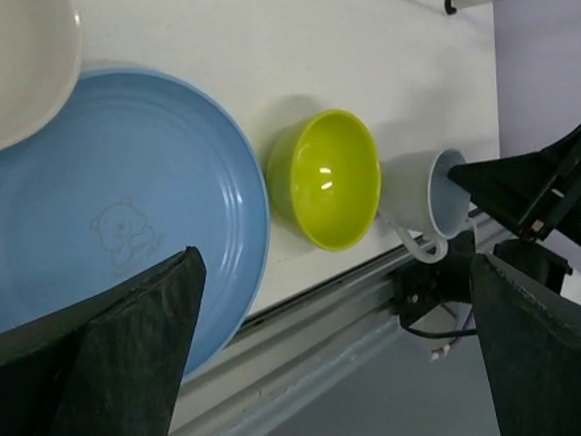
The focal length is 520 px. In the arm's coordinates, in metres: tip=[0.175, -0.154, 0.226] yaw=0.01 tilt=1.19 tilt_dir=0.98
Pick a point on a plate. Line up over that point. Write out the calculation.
Plate: at (142, 170)
Where the gripper would land: (20, 227)
Gap right in the picture ≈ 0.072 m
Gap up in the picture ≈ 0.034 m
Picture right, in the arm's axes = (cos(yaw), sin(yaw)) = (cos(0.01), sin(0.01)) = (1.000, 0.010)
Picture up, in the arm's axes = (-sin(yaw), cos(yaw)) = (-0.010, 1.000)
Move = gap right * picture right + gap up * picture up = 0.072 * (1.000, 0.010) + 0.034 * (-0.010, 1.000) = (0.072, 0.035) m
Goal = tip + move = (0.175, -0.154) + (0.072, 0.035) = (0.247, -0.119) m
Distance to move = sqrt(0.072^2 + 0.035^2) = 0.080 m
Lined up before moving (within 0.02 m)? 0.080 >= 0.02, so no
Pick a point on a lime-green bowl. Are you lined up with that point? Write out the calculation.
Lime-green bowl: at (322, 168)
Where the gripper would land: (20, 227)
Gap right in the picture ≈ 0.233 m
Gap up in the picture ≈ 0.042 m
Picture right, in the arm's axes = (cos(yaw), sin(yaw)) = (cos(0.01), sin(0.01)) = (1.000, 0.010)
Picture up, in the arm's axes = (-sin(yaw), cos(yaw)) = (-0.010, 1.000)
Move = gap right * picture right + gap up * picture up = 0.233 * (1.000, 0.010) + 0.042 * (-0.010, 1.000) = (0.233, 0.044) m
Goal = tip + move = (0.175, -0.154) + (0.233, 0.044) = (0.408, -0.110) m
Distance to move = sqrt(0.233^2 + 0.044^2) = 0.237 m
Lined up (within 0.02 m)? 0.237 >= 0.02, so no
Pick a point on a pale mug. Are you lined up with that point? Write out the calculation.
Pale mug: at (423, 203)
Where the gripper would land: (20, 227)
Gap right in the picture ≈ 0.288 m
Gap up in the picture ≈ 0.012 m
Picture right, in the arm's axes = (cos(yaw), sin(yaw)) = (cos(0.01), sin(0.01)) = (1.000, 0.010)
Picture up, in the arm's axes = (-sin(yaw), cos(yaw)) = (-0.010, 1.000)
Move = gap right * picture right + gap up * picture up = 0.288 * (1.000, 0.010) + 0.012 * (-0.010, 1.000) = (0.288, 0.015) m
Goal = tip + move = (0.175, -0.154) + (0.288, 0.015) = (0.463, -0.139) m
Distance to move = sqrt(0.288^2 + 0.015^2) = 0.288 m
Lined up (within 0.02 m)? 0.288 >= 0.02, so no
